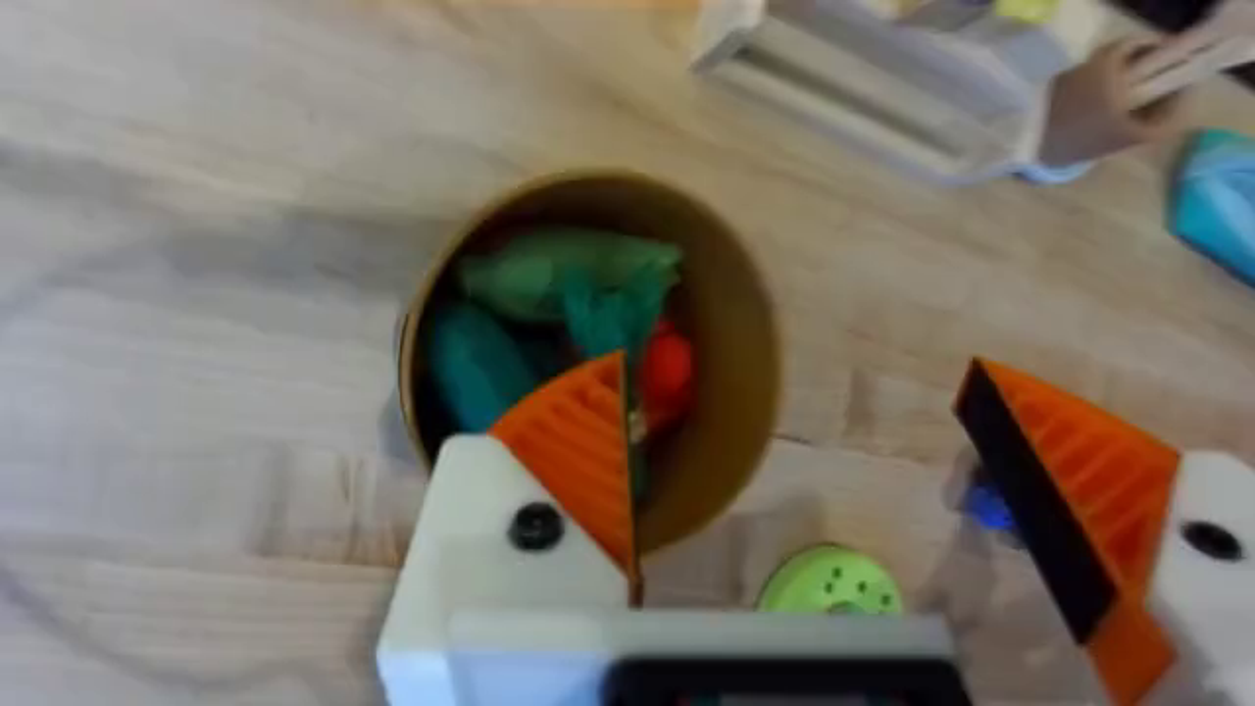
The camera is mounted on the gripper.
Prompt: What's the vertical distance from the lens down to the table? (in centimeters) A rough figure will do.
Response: About 33 cm.

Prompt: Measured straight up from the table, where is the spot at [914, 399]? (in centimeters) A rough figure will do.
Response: About 0 cm.

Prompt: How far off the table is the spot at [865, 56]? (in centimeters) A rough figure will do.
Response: About 3 cm.

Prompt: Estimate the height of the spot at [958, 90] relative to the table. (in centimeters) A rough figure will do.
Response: About 4 cm.

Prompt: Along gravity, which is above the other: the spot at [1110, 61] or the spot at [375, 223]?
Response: The spot at [1110, 61].

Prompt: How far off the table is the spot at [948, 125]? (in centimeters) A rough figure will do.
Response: About 3 cm.

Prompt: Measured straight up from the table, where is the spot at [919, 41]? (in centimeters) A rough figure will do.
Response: About 5 cm.

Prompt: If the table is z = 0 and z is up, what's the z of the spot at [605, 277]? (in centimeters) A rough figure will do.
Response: About 8 cm.

